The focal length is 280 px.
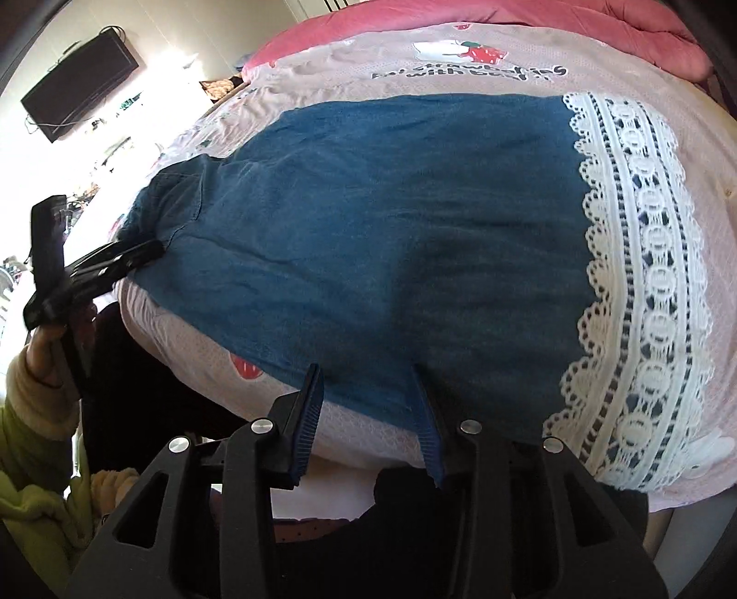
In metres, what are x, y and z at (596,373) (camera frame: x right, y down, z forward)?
(0.082, 0.025, 0.074)

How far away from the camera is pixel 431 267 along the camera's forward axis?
0.375ft

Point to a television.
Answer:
(80,87)

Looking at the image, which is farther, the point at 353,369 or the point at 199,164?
the point at 199,164

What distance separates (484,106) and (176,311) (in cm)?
25.5

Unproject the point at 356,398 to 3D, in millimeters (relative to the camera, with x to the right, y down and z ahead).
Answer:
(-4, 41, 119)

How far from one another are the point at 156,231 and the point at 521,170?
1.088 feet

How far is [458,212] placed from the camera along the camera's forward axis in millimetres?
120

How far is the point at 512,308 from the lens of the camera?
3.79 inches

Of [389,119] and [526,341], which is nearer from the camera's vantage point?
[526,341]

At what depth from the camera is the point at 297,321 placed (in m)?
0.132

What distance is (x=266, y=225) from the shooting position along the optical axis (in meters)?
0.167

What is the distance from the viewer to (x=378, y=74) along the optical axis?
0.297 m

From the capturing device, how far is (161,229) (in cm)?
23.9

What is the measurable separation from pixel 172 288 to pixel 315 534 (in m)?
0.323

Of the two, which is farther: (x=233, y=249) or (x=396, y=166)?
(x=233, y=249)

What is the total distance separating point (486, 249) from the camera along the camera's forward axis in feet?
0.352

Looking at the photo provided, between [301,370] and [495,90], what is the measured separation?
0.288 m
